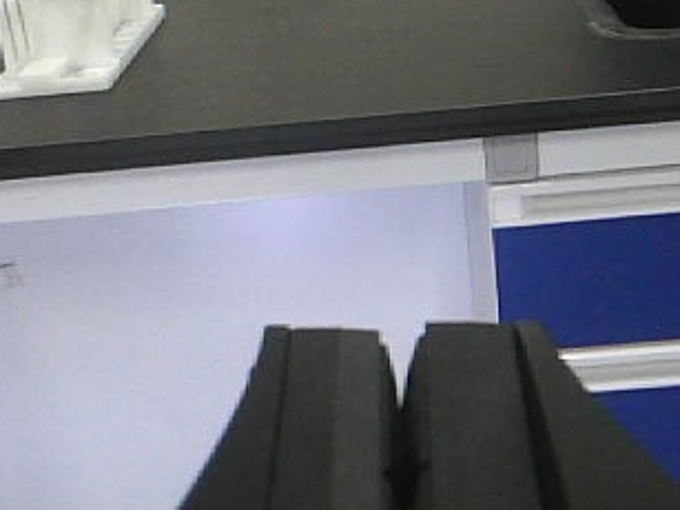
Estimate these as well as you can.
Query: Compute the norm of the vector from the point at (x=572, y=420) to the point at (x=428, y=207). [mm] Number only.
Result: 1122
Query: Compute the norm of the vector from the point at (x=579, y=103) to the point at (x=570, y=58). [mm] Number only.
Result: 85
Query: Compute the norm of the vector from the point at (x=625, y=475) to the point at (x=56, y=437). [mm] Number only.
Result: 1340
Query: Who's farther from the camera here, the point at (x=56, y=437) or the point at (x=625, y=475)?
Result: point at (x=56, y=437)
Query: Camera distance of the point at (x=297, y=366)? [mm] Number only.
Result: 109
